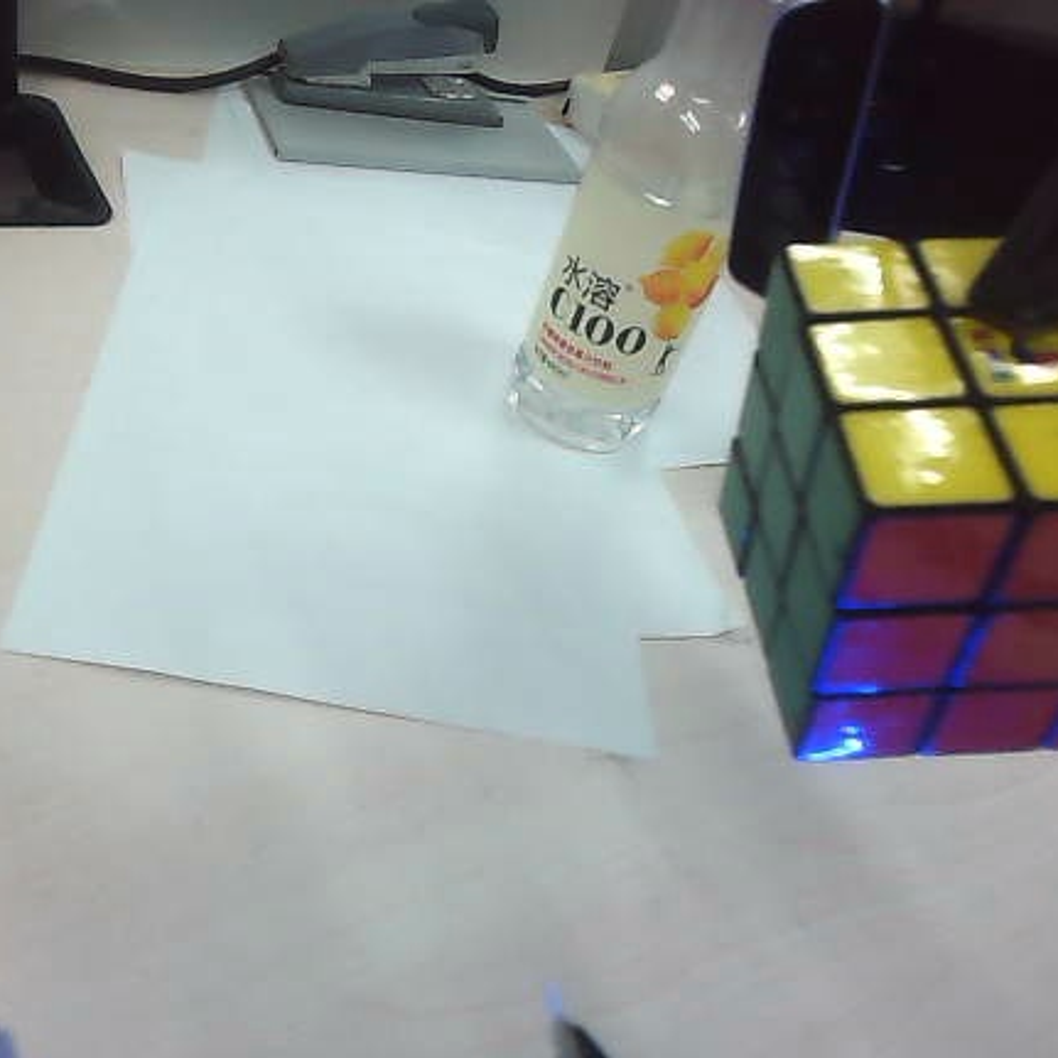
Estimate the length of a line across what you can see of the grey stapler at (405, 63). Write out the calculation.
True size ≈ 11.3 cm
Opposite edges: (281, 63), (477, 63)
Size in the image = 477 − 281 = 196 px
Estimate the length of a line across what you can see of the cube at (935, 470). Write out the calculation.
True size ≈ 7.8 cm
Opposite edges: (935, 241), (935, 752)
Size in the image = 752 − 241 = 511 px
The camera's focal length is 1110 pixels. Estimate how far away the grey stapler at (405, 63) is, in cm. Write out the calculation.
Distance from the camera = focal length × true size / size in the image = 1110 × 11.3 / 196 = 64.0 cm
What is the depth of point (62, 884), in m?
0.290
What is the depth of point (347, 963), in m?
0.294
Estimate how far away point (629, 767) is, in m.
0.361
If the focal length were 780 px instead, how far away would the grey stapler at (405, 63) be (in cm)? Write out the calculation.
Distance from the camera = focal length × true size / size in the image = 780 × 11.3 / 196 = 45.0 cm
